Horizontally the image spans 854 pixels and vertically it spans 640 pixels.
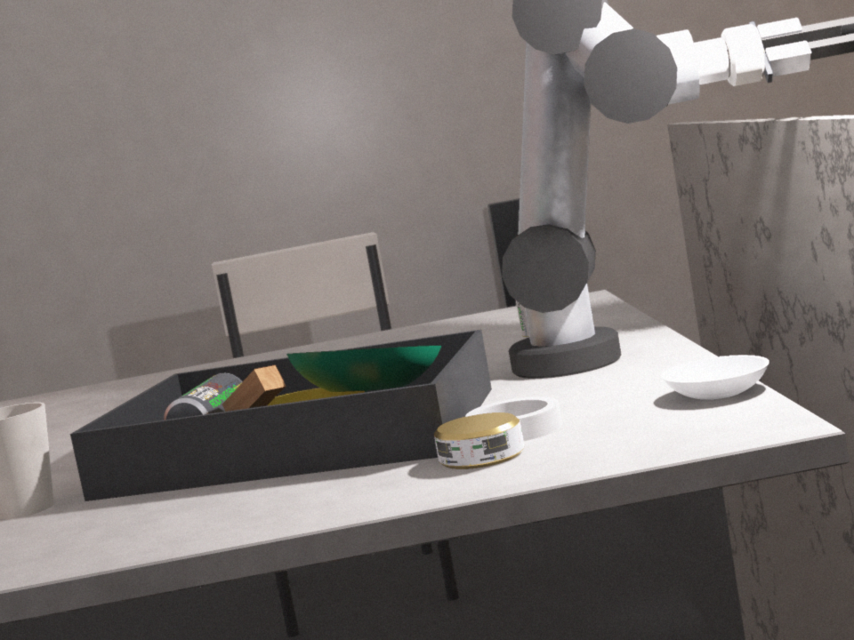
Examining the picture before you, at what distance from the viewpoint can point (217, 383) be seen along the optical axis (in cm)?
154.3

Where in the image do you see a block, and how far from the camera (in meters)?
(256,389), 1.454 meters

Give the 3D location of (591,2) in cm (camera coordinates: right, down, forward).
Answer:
(19.0, -36.9, 158.2)

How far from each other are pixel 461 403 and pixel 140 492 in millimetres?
353

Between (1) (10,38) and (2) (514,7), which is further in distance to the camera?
(1) (10,38)

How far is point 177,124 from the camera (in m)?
4.473

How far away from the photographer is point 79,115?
14.505 feet

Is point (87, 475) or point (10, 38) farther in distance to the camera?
point (10, 38)

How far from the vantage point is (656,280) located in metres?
4.793

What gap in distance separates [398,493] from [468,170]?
3.450m

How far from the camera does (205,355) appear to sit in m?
4.574

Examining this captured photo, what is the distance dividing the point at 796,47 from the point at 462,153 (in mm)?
3089

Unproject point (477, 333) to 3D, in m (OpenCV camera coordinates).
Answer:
(0.060, 0.016, 1.620)

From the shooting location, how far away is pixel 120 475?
1442 millimetres

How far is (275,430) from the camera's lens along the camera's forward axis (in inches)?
55.10

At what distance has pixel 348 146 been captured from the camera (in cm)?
456.9

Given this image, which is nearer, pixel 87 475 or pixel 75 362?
pixel 87 475

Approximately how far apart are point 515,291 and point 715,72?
1.141 ft
